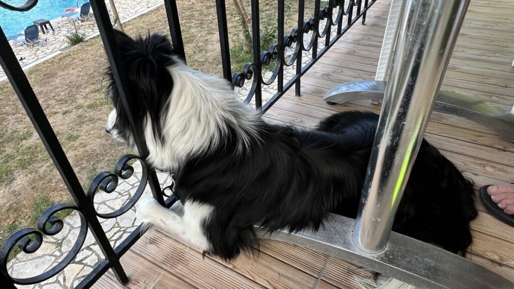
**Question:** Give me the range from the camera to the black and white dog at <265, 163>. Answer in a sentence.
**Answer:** From the look of it, the black and white dog at <265, 163> is 82.7 cm from the camera.

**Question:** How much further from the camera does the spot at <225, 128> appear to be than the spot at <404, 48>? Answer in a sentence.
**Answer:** The spot at <225, 128> is more remote from the camera than the spot at <404, 48> by 24.3 cm.

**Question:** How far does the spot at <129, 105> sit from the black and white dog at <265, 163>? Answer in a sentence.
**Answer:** The spot at <129, 105> lies at a distance from the black and white dog at <265, 163> of about 29.5 cm.

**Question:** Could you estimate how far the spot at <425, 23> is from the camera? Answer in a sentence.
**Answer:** The depth at the spot at <425, 23> is 50.3 cm.

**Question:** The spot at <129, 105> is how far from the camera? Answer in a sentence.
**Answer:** From where the picture was taken, the spot at <129, 105> is about 73.9 cm away.

